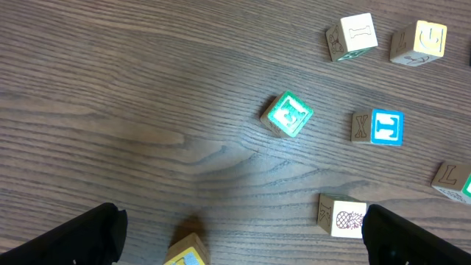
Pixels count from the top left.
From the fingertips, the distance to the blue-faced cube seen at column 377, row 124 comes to 175 millimeters.
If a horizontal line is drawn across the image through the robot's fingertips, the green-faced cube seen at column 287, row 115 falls above it.
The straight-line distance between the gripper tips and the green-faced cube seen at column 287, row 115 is 125 millimeters.
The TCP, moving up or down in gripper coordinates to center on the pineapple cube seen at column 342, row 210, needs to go 76 millimeters down.
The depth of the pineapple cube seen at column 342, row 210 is 203 millimeters.
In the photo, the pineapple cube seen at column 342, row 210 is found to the right of the gripper.
